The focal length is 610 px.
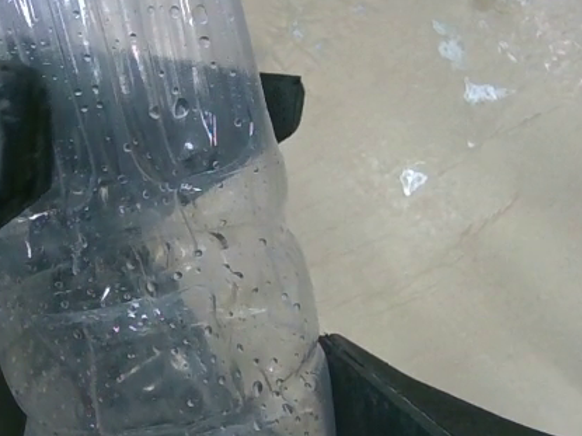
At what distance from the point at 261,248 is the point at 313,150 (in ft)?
1.131

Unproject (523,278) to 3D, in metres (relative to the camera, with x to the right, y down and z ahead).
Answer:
(0.134, 0.035, 0.387)

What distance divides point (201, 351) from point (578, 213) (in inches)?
13.12

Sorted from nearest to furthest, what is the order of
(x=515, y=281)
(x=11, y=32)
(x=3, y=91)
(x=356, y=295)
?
1. (x=3, y=91)
2. (x=11, y=32)
3. (x=515, y=281)
4. (x=356, y=295)

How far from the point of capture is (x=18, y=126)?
52 mm

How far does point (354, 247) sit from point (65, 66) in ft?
1.134

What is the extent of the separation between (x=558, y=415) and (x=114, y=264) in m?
0.339

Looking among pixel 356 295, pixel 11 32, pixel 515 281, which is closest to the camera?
pixel 11 32

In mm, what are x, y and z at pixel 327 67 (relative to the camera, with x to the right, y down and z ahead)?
(25, -110, 453)

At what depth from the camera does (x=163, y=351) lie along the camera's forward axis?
0.100 meters

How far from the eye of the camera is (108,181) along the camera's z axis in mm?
94

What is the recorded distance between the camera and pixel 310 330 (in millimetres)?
116

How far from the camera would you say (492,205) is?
39.9cm

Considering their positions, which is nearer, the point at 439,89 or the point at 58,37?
the point at 58,37

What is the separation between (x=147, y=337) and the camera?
9.9 cm

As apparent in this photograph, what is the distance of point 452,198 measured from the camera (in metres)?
0.408

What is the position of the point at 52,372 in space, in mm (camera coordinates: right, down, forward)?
(-41, 27, 100)

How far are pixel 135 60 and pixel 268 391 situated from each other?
0.200ft

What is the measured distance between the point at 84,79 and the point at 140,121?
11 mm

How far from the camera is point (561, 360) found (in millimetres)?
373

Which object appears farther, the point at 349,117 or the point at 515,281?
the point at 349,117

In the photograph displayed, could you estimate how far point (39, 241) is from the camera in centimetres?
9.5

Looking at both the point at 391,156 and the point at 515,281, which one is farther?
the point at 391,156
